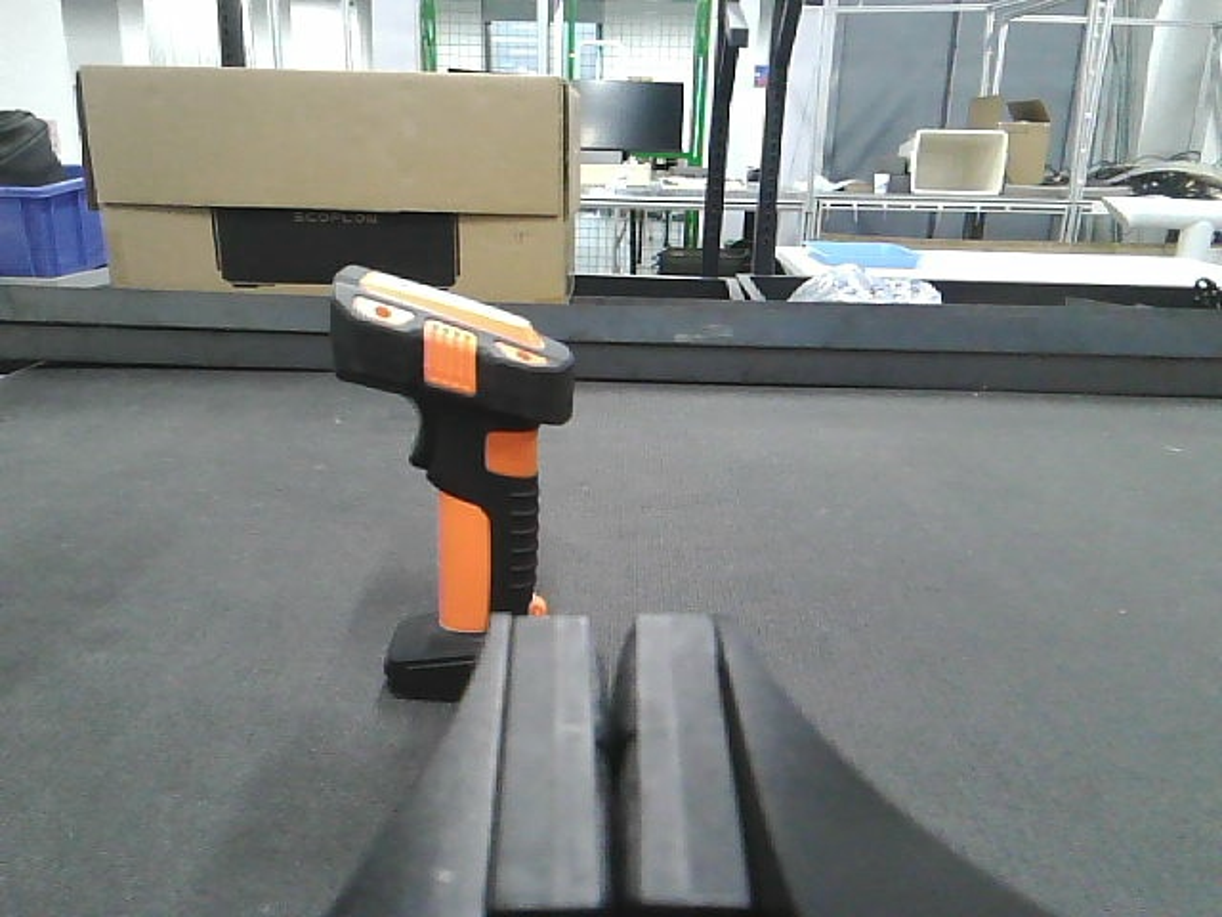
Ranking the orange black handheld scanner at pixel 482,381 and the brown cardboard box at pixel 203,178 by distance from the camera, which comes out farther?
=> The brown cardboard box is further away.
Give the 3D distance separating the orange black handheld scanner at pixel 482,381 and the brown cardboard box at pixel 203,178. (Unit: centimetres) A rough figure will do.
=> Straight line: 74cm.
